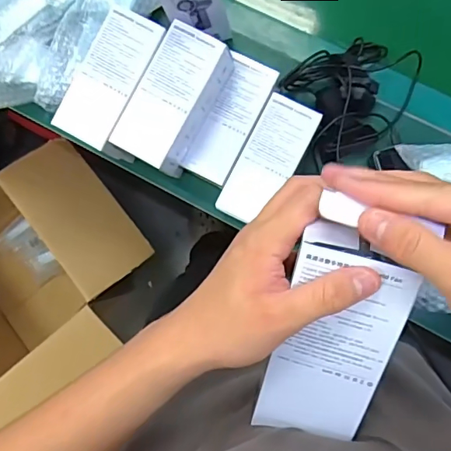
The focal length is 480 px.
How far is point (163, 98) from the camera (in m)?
0.550
